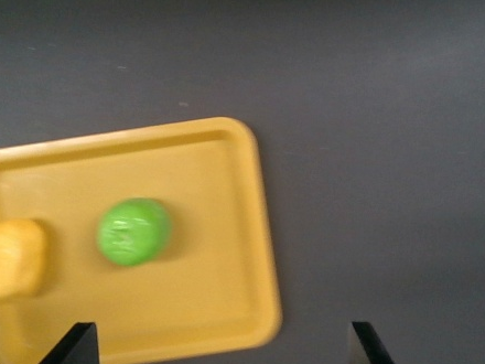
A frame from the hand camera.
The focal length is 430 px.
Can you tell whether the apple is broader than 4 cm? Yes
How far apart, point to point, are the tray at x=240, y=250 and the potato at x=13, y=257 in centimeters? Approx. 24.5 cm
